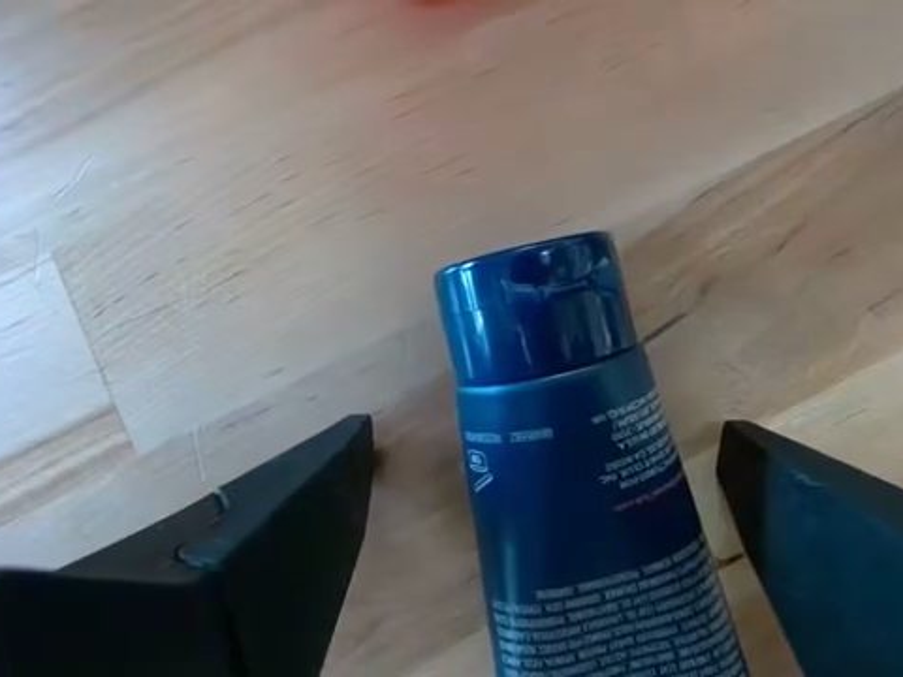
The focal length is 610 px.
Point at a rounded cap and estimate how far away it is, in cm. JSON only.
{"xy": [533, 299], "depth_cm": 8.6}
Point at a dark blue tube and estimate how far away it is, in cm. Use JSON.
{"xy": [604, 595], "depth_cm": 8.9}
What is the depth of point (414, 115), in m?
0.116
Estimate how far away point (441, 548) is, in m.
0.109
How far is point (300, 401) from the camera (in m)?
0.111
